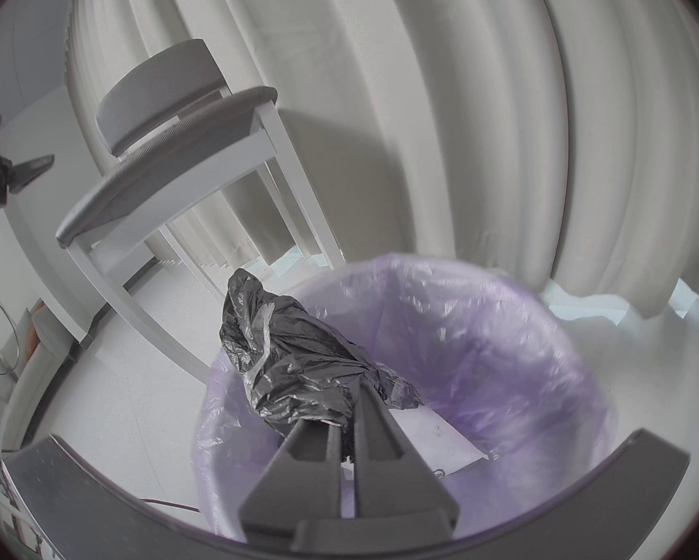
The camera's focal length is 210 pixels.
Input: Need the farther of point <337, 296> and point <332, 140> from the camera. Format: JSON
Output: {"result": "point <332, 140>"}
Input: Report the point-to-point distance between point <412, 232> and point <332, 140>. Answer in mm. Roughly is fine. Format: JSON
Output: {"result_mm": 239}
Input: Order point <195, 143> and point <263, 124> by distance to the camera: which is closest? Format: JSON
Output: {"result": "point <195, 143>"}
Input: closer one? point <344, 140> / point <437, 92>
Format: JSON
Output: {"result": "point <437, 92>"}
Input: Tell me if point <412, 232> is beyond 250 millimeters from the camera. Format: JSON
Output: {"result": true}
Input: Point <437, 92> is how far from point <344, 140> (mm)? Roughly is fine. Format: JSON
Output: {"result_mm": 181}
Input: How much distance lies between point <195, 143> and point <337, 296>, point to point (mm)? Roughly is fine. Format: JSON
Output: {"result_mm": 243}
